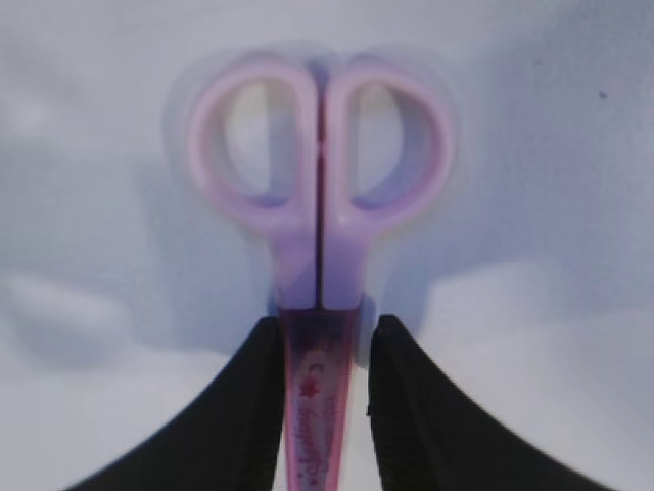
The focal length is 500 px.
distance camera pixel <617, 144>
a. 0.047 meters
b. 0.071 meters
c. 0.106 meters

c.

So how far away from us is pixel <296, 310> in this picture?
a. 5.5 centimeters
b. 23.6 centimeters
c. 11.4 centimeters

c.

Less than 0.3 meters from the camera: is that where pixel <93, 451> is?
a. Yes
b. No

a.

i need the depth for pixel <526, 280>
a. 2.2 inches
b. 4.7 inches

b.

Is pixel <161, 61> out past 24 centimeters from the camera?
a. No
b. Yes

a.

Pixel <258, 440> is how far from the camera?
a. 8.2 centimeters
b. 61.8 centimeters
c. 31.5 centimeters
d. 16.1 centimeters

a.

